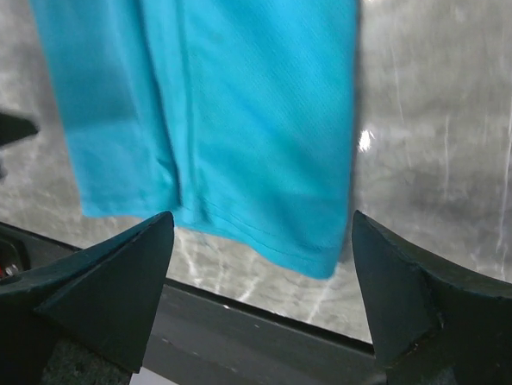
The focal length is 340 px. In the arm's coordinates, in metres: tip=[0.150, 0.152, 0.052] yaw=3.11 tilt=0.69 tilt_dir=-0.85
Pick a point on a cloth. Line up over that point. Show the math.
Cloth: at (203, 90)
Spot straight below the gripper: (296, 191)
Offset right in the image: about -0.060 m
Offset up in the image: about 0.047 m
Image right, in the arm's axes = (cos(yaw), sin(yaw)) = (cos(3.11), sin(3.11)) = (-1.000, 0.032)
Image up, in the arm's axes = (-sin(yaw), cos(yaw)) = (-0.032, -1.000)
Move = offset right * image right + offset up * image up = -0.060 * (-1.000, 0.032) + 0.047 * (-0.032, -1.000) = (0.058, -0.049) m
Target = tip + move = (0.150, 0.152) + (0.058, -0.049) = (0.208, 0.103) m
Distance to move = sqrt(0.058^2 + (-0.049)^2) = 0.076 m
Lined up already (within 0.02 m)? 0.076 >= 0.02, so no
